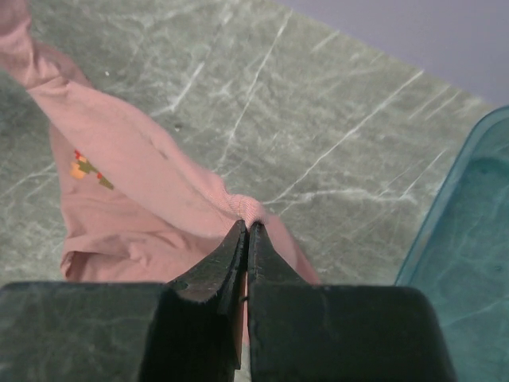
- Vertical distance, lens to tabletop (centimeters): 44
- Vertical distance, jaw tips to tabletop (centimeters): 29
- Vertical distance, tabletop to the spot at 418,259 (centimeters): 0
